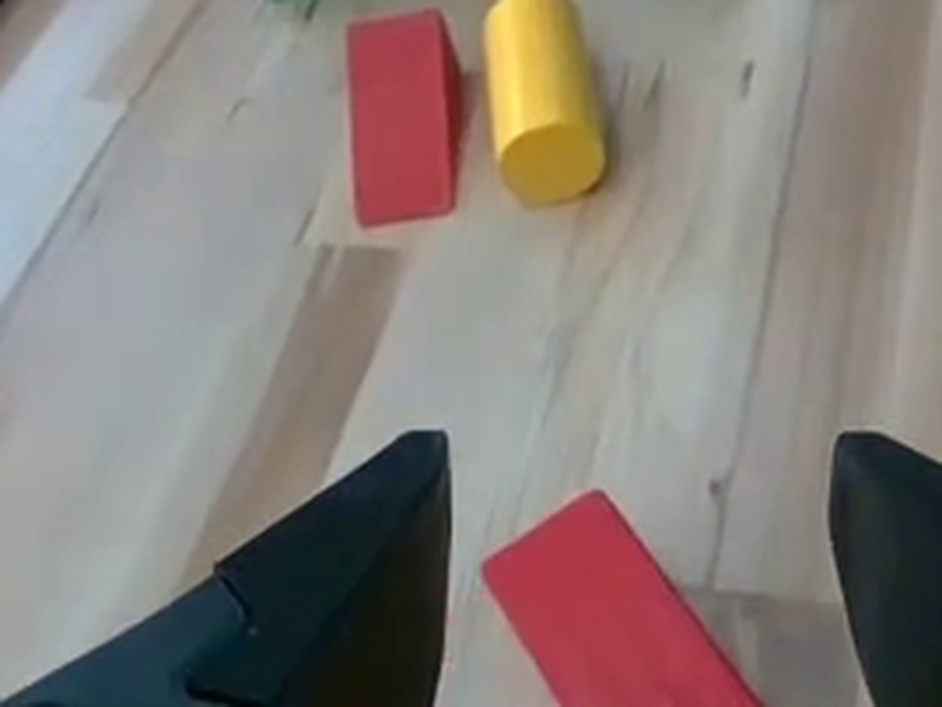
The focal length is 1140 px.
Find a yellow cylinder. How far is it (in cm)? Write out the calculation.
Location: (537, 92)
Edge pixels: (488, 105), (594, 85)
Span in the image = sqrt((594 - 488)**2 + (105 - 85)**2) = 108 px
True span ~ 3.0 cm
Distance = focal length * true span / span in the image = 1140 * 3.0 / 108 = 31.7 cm
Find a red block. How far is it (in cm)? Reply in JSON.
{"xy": [635, 666], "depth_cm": 20.5}
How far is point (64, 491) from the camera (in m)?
0.299
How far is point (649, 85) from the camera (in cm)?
34.0
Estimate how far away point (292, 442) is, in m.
0.291
